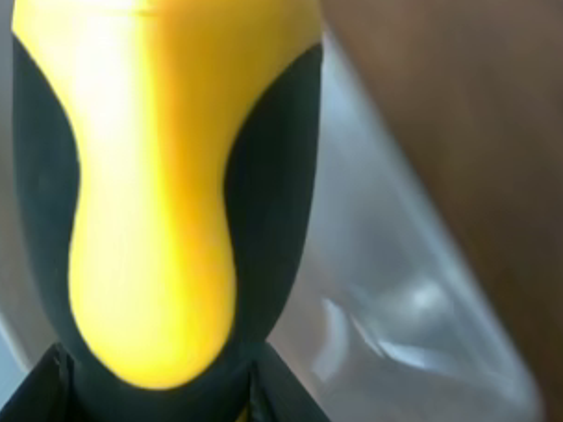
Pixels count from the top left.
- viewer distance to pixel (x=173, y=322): 61 millimeters.
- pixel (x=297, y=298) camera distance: 328 millimeters.
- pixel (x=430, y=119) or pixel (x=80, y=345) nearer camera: Pixel (x=80, y=345).
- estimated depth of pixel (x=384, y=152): 350 millimeters.
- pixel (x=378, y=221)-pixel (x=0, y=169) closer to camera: Pixel (x=0, y=169).
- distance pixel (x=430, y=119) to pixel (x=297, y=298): 128 millimeters.
